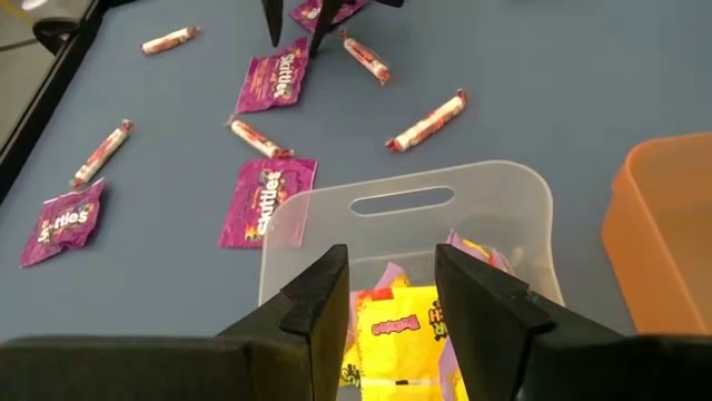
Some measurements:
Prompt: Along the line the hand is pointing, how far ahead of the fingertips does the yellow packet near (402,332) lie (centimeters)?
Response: Approximately 5.0 centimeters.

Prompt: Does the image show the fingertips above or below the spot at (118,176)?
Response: In the image, the fingertips are below the spot at (118,176).

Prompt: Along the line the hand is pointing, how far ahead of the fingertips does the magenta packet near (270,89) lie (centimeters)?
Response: Approximately 28.1 centimeters.

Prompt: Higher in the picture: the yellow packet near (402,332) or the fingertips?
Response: The fingertips are higher in the picture.

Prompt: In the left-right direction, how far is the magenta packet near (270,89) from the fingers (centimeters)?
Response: My estimate is 9.9 centimeters to the left.

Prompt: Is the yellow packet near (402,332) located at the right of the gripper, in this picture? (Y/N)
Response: Y.

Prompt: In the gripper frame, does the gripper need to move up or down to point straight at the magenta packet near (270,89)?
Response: Move up.

